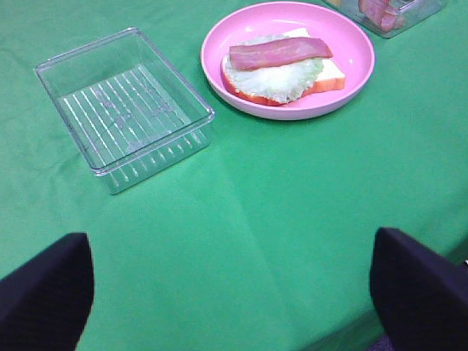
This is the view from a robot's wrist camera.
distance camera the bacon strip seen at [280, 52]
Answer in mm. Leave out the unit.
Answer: 516
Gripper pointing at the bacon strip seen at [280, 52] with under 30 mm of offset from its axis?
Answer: no
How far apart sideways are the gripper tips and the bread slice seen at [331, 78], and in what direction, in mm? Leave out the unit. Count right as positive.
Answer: 124
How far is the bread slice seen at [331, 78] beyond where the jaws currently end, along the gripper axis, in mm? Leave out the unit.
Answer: 389
